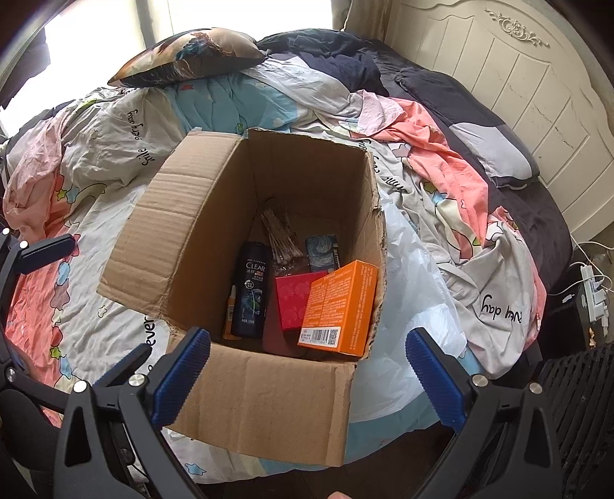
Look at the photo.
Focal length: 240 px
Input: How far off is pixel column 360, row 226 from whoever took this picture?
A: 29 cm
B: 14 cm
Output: A: 29 cm
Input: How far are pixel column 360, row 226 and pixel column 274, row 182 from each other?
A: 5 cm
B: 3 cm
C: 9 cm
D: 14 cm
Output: D: 14 cm
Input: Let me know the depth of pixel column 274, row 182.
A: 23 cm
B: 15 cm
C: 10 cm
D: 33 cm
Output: D: 33 cm
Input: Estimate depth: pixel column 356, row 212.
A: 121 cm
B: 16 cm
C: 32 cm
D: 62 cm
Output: C: 32 cm
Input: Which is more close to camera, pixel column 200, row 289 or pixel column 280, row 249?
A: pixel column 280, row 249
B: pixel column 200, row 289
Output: B: pixel column 200, row 289
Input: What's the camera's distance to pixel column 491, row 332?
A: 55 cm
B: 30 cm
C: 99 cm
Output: B: 30 cm
